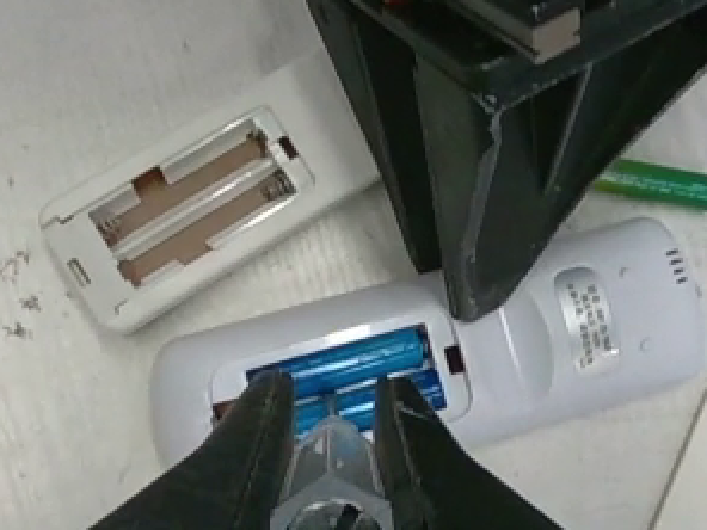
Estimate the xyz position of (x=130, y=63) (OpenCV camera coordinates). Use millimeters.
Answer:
(-58, -53, 247)

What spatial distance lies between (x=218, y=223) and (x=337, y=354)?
1.69 inches

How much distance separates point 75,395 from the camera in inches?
9.27

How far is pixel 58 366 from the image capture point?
9.28 inches

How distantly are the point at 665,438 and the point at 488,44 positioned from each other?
14.1 centimetres

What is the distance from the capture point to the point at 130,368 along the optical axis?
0.782ft

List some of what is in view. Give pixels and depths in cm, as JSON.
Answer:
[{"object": "opened remote", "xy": [607, 340], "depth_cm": 23.4}]

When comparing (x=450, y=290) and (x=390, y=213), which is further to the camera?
(x=390, y=213)

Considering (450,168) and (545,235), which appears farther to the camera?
(545,235)

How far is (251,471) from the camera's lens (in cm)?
10.2

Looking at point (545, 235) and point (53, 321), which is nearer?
point (545, 235)

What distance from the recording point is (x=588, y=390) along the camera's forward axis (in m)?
0.237

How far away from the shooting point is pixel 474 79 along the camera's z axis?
6.26 inches

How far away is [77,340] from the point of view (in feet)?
0.778

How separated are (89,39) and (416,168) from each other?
0.095 m

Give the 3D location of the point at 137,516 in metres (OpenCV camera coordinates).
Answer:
(-0.021, 0.024, 0.089)

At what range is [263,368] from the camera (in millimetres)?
223

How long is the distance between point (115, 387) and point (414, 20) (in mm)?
123
